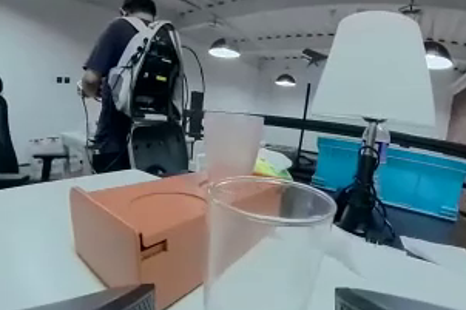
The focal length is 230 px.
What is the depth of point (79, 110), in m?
3.119
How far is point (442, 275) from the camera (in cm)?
24.5
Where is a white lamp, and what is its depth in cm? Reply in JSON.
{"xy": [377, 76], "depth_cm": 28.7}
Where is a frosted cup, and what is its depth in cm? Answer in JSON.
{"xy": [232, 136], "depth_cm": 26.4}
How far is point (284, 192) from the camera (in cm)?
12.7
